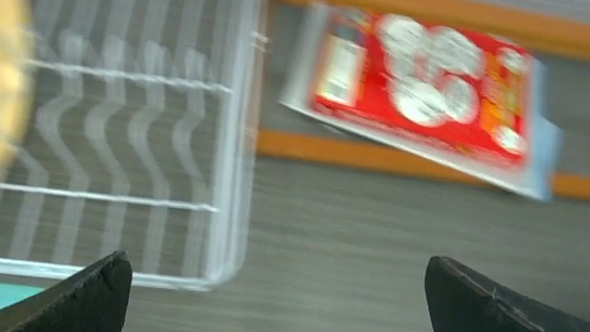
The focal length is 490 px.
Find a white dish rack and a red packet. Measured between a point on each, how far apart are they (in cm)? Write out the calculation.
White dish rack: at (135, 162), depth ≈ 40.1 cm
Red packet: at (434, 85), depth ≈ 43.8 cm
Difference across the image ≈ 26.4 cm
Depth difference = 43.8 - 40.1 = 3.7 cm
Distance = sqrt(difference across the image^2 + depth difference^2) = sqrt(26.4^2 + 3.7^2) = 26.7 cm
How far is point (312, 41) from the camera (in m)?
0.449
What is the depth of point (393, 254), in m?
0.414
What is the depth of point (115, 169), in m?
0.396
